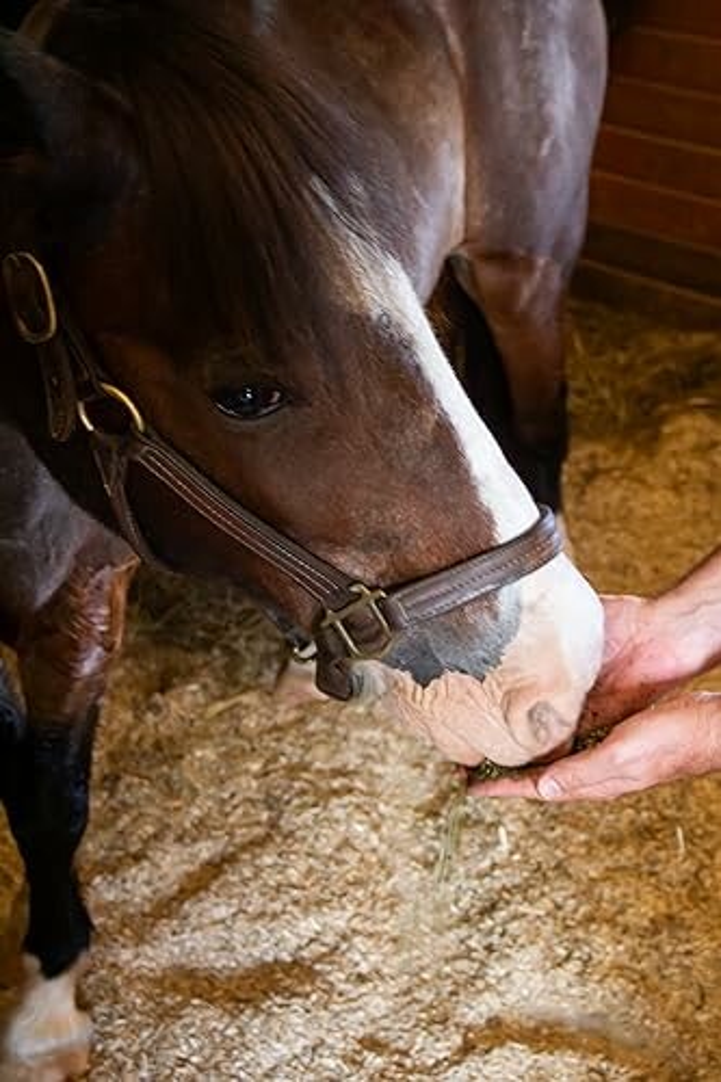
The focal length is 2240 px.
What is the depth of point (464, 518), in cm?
151.1
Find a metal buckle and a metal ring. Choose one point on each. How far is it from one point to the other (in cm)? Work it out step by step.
Metal buckle: at (360, 607), depth ~ 154.6 cm
Metal ring: at (122, 401), depth ~ 155.3 cm
Gap in the image plane ~ 21.8 cm
Depth gap = 155.3 - 154.6 = 0.7 cm
Total distance = sqrt(gap in the image plane**2 + depth gap**2) = sqrt(21.8**2 + 0.7**2) = 21.8 cm
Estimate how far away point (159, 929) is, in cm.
206.3
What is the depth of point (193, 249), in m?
1.501
